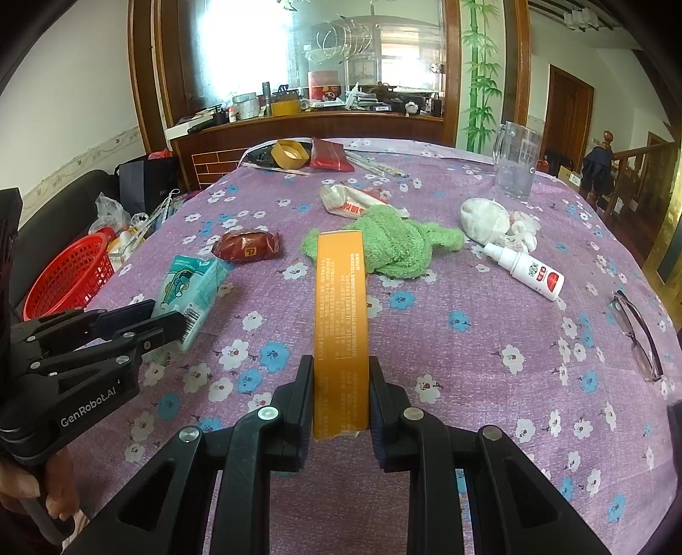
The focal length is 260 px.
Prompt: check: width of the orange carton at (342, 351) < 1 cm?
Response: Nope

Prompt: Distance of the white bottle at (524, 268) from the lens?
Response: Roughly 21.6 cm.

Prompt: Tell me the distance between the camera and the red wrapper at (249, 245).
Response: 24.8 cm.

